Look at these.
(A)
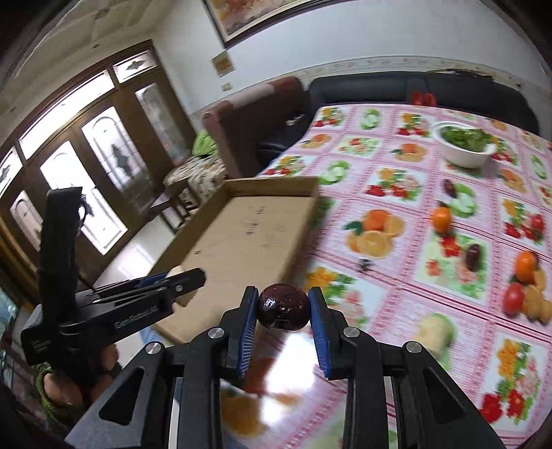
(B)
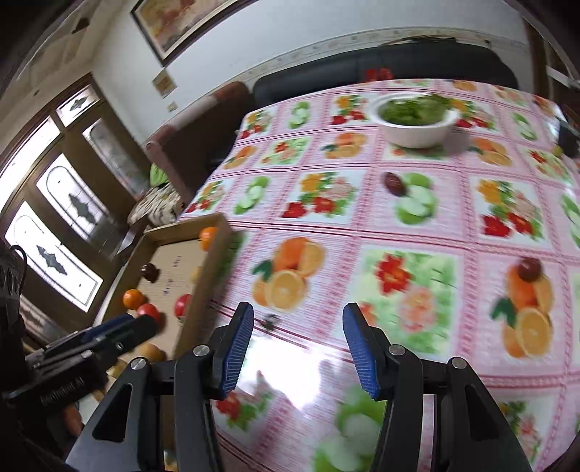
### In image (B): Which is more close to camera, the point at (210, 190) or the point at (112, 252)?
the point at (210, 190)

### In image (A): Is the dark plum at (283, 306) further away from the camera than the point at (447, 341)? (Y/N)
N

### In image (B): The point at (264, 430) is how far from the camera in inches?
5.4 inches

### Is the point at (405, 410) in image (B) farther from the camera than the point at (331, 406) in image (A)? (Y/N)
N

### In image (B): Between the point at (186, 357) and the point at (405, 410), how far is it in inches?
3.0 inches

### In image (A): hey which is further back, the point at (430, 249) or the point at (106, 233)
the point at (106, 233)

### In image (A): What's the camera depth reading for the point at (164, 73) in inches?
82.8 inches

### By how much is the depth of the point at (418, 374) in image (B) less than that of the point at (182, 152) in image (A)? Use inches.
111.3 inches

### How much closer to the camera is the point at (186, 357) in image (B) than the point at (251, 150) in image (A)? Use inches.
53.5 inches

